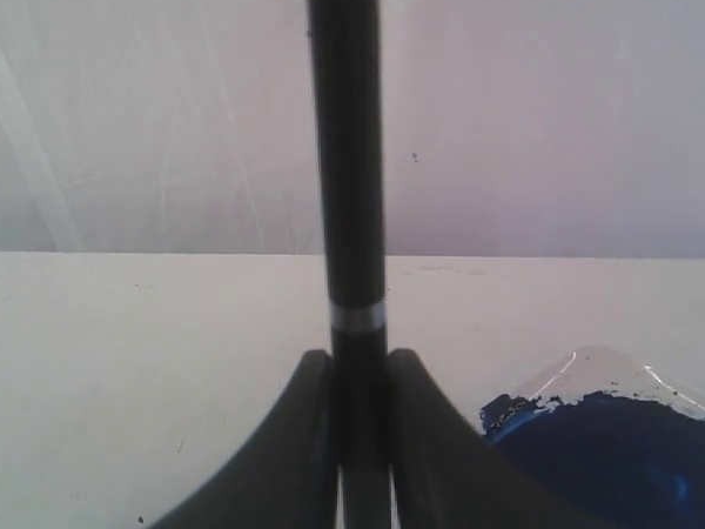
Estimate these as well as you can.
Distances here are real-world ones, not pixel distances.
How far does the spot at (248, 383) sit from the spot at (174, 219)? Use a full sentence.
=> The estimated distance from the spot at (248, 383) to the spot at (174, 219) is 42 centimetres.
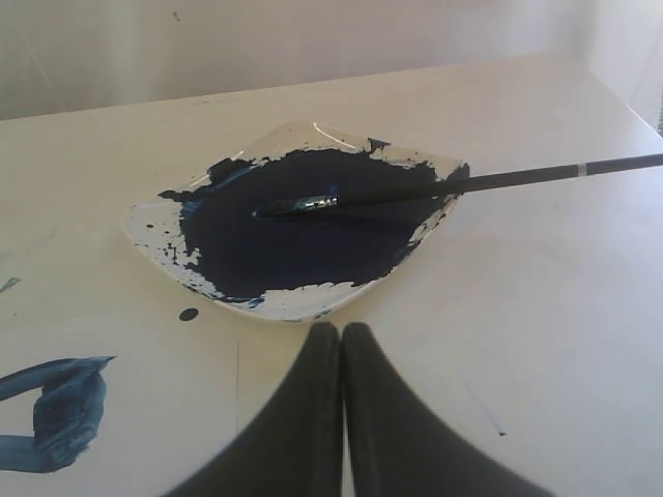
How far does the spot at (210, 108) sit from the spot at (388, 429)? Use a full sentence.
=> The estimated distance from the spot at (210, 108) to the spot at (388, 429) is 67 centimetres.
